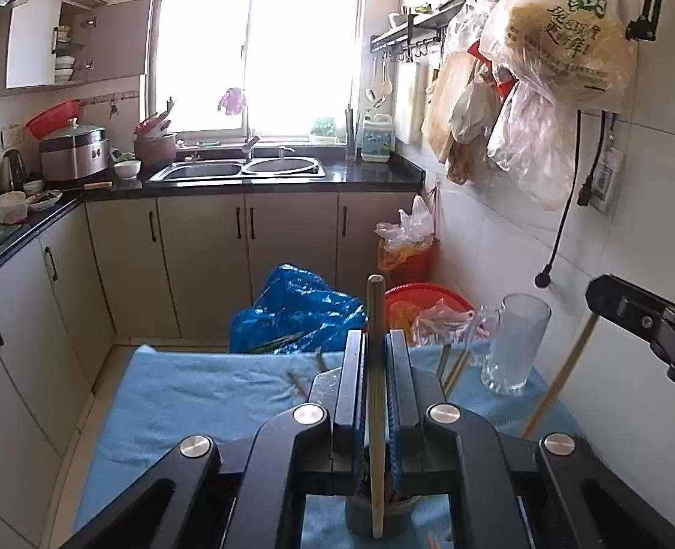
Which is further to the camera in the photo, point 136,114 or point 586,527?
point 136,114

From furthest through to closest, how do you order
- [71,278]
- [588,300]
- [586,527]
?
[71,278], [588,300], [586,527]

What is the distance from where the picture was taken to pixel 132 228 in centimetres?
135.6

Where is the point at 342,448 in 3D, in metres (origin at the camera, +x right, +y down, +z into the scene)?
(0.000, 0.038, 0.075)

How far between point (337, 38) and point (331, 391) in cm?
203.0

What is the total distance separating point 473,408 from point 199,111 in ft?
6.260

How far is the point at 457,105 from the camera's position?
85.8 centimetres

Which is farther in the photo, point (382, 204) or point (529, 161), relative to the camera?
point (382, 204)

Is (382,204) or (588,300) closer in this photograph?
(588,300)

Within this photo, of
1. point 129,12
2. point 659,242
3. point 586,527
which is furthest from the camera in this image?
point 129,12

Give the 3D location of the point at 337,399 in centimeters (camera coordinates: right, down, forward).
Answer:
(0.0, 3.2, 9.1)

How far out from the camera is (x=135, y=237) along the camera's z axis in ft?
4.522

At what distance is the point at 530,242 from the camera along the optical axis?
0.772 meters

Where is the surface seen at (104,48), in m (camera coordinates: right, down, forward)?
(-1.292, -1.143, 1.394)

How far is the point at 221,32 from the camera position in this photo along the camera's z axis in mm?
1581

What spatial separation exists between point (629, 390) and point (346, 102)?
1832 mm

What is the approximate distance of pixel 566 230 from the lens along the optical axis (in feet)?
2.111

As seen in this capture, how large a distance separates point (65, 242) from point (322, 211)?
105.2 centimetres

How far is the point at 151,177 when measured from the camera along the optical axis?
1.425 m

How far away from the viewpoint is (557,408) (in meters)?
0.492

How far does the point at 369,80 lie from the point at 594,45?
1.458 m

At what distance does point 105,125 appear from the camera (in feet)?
5.203

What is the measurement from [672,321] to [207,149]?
77.67 inches
